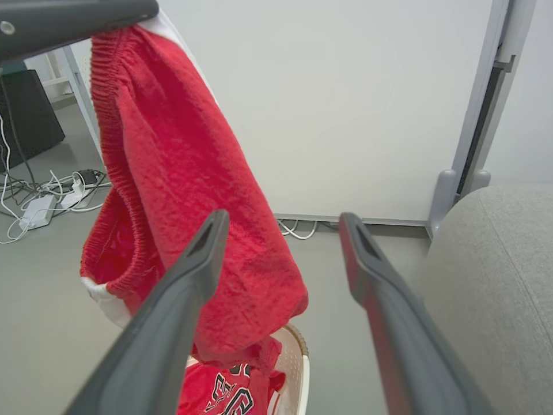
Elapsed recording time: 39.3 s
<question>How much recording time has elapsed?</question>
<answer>39.3 seconds</answer>
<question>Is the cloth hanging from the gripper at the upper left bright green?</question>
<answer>No, the hanging cloth is red with some white.</answer>
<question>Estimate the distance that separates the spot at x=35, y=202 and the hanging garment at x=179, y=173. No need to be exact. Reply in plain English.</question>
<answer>Estimated: 1383 mm.</answer>
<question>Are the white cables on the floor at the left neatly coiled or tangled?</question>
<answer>The white cables are lying loose and tangled on the floor.</answer>
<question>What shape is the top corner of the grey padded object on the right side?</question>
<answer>Its top corner is rounded.</answer>
